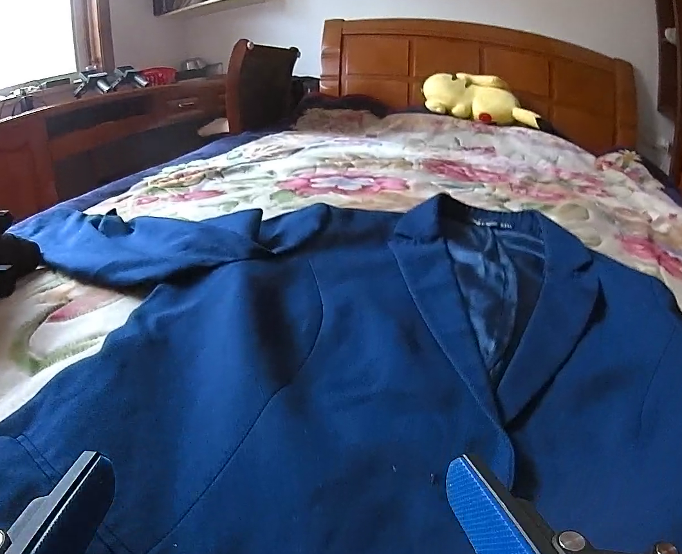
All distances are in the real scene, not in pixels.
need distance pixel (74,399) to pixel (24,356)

around 10.9 centimeters

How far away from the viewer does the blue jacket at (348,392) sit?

around 20.1 centimeters

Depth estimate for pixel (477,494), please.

around 9.0 centimeters

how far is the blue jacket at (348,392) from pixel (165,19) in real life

around 219.0 centimeters

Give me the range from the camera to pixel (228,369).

around 20.9 centimeters

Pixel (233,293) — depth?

around 26.9 centimeters

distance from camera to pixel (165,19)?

around 162.4 centimeters

